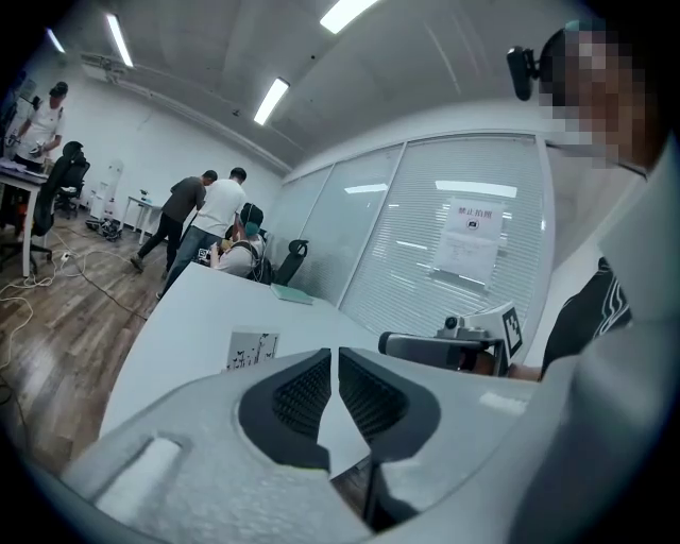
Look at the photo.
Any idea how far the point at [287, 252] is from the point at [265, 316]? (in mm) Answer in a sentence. The vector from the point at [287, 252] to the point at [265, 316] has a length of 1775 mm.
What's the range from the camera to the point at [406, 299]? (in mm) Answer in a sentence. The point at [406, 299] sits 924 mm from the camera.
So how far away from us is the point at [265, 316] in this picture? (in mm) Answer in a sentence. Relative to the camera, the point at [265, 316] sits at a depth of 601 mm.
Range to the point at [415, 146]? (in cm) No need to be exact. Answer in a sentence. Seen from the camera, the point at [415, 146] lies at a depth of 118 cm.
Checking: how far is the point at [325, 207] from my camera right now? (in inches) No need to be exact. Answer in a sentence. In this image, the depth of the point at [325, 207] is roughly 75 in.
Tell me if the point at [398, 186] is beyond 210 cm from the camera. No.
